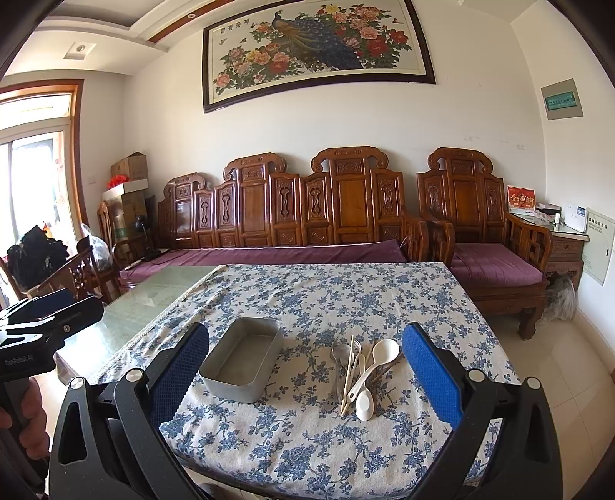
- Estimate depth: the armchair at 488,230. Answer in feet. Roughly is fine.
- 4 feet.
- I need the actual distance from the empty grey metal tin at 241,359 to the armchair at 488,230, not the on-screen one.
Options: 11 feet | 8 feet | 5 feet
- 5 feet
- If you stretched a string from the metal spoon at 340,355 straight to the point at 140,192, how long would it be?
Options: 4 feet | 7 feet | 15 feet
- 7 feet
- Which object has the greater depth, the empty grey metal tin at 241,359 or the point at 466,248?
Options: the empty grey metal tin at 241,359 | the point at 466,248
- the point at 466,248
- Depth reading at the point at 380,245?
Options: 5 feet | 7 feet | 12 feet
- 5 feet
